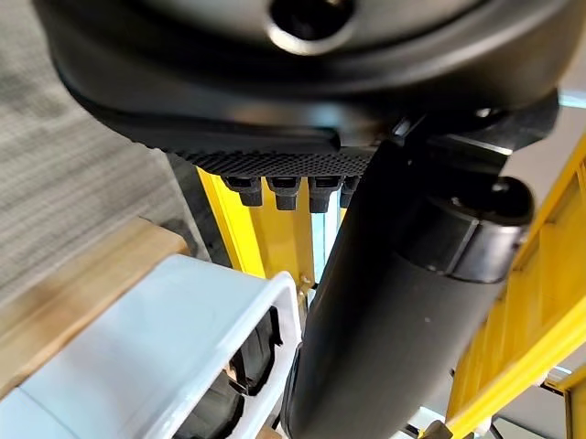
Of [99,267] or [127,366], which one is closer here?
[127,366]

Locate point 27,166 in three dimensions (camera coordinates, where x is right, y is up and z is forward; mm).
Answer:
(-557, 128, 546)

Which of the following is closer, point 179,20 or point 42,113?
point 179,20

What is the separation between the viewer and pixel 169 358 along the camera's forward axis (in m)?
0.454

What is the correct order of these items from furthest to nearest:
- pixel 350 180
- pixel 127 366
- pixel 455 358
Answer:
pixel 127 366 > pixel 350 180 > pixel 455 358

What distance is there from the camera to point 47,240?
0.614 m

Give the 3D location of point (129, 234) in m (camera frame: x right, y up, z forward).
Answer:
(-0.428, -0.009, 0.672)

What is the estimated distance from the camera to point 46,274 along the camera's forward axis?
23.68 inches

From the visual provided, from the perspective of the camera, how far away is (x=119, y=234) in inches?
26.52

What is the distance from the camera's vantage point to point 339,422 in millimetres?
85

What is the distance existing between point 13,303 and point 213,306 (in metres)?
0.424

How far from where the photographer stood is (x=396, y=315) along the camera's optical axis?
6.5 cm

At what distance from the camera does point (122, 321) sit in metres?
0.520

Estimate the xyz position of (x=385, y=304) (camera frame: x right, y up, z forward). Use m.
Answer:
(0.018, -0.017, 0.065)

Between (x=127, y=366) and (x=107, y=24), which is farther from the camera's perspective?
(x=127, y=366)

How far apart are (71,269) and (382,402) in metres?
0.752

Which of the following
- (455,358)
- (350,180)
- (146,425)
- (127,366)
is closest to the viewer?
(455,358)

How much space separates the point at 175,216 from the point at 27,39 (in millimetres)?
514

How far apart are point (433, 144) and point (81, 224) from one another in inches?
32.65

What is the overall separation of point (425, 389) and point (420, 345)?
16 millimetres

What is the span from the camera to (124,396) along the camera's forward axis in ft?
1.380

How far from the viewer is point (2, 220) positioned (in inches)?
21.07

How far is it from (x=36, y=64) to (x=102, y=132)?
6.33 inches
